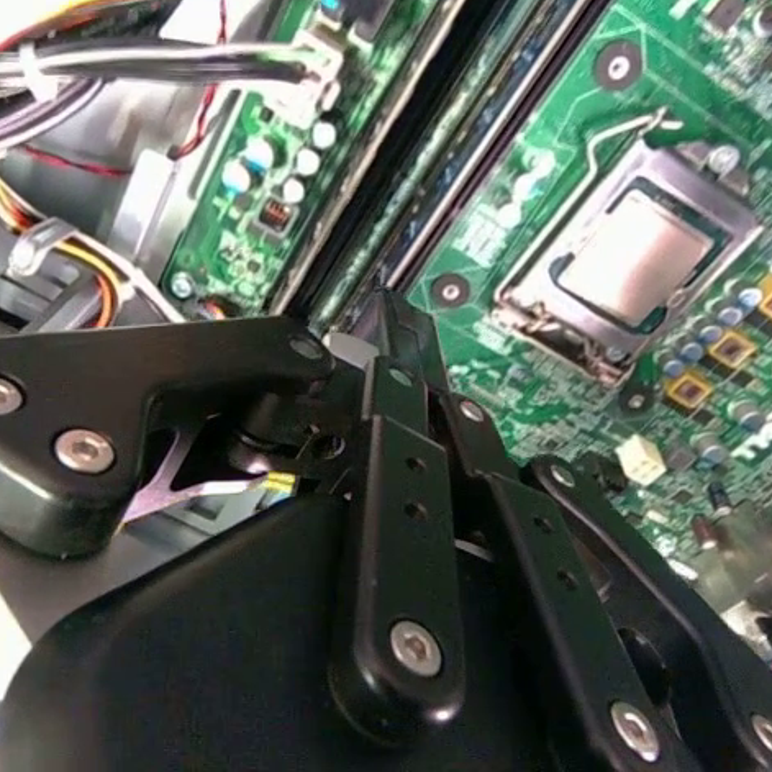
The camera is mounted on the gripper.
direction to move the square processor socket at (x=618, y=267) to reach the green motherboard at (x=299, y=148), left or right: left
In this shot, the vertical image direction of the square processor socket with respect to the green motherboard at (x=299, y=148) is down.
